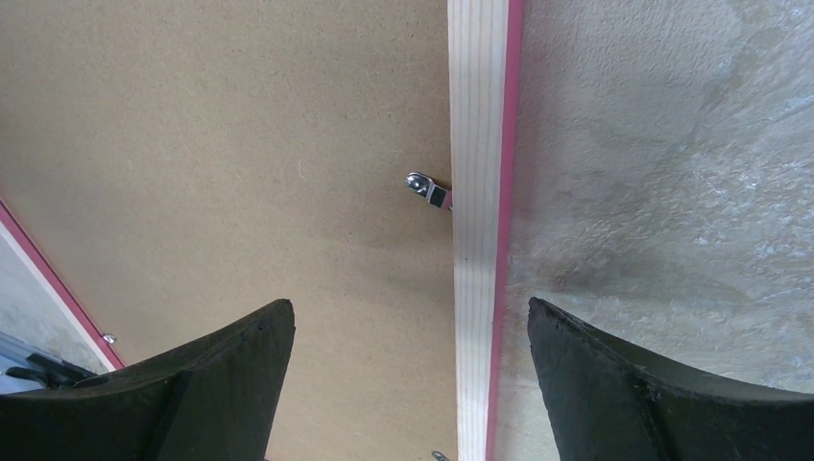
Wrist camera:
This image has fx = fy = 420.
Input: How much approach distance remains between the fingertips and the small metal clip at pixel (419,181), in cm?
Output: Roughly 2.6 cm ahead of the tips.
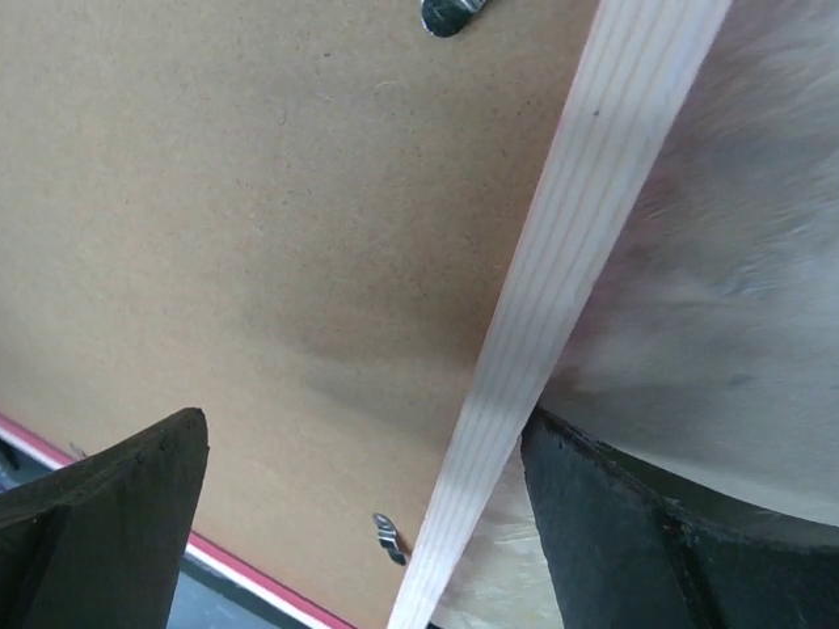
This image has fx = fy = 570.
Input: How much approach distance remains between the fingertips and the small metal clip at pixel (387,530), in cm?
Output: Roughly 0.9 cm ahead of the tips.
